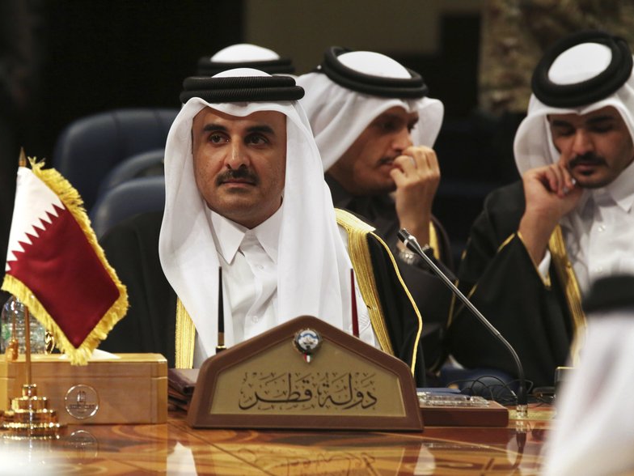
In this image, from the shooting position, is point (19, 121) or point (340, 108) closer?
point (340, 108)

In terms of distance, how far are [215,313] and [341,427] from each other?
150 centimetres

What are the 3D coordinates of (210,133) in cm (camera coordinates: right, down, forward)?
(-27, -27, 655)

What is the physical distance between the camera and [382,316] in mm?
6637

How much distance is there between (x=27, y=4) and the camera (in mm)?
14570

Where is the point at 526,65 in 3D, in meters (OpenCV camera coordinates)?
(1.12, -0.92, 13.82)

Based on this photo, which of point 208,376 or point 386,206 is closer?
point 208,376

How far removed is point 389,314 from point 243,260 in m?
0.41

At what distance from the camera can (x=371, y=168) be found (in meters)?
8.98

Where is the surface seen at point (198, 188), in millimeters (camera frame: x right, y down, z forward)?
(-301, -126, 6570)

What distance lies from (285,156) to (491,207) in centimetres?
231

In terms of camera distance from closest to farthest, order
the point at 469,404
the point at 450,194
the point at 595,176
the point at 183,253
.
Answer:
1. the point at 469,404
2. the point at 183,253
3. the point at 595,176
4. the point at 450,194

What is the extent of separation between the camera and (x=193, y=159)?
6601mm

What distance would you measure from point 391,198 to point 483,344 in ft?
4.51

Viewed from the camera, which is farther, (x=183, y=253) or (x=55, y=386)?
(x=183, y=253)

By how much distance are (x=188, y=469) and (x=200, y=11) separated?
11.0m

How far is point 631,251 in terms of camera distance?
844 cm

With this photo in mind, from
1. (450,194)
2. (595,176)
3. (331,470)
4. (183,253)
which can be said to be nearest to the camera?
(331,470)

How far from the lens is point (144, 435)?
466cm

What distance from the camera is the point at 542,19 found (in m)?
13.7

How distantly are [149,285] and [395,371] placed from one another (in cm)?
177

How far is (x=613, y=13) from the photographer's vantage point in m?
13.4

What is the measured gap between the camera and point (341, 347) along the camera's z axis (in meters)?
4.82
